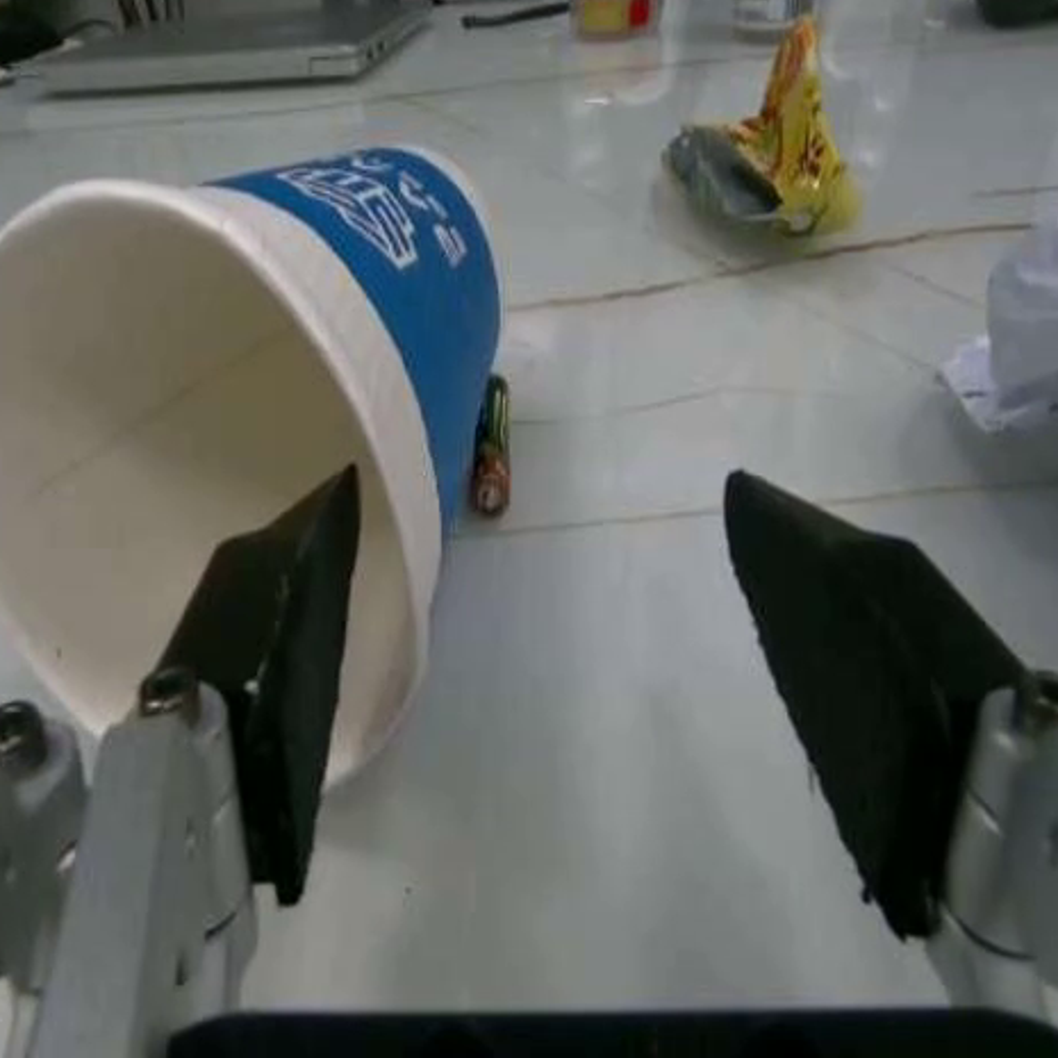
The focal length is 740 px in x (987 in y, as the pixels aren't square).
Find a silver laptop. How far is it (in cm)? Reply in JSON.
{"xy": [296, 44], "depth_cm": 53.1}
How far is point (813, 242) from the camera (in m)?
0.273
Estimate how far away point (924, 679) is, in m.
0.075
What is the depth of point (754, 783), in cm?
13.0
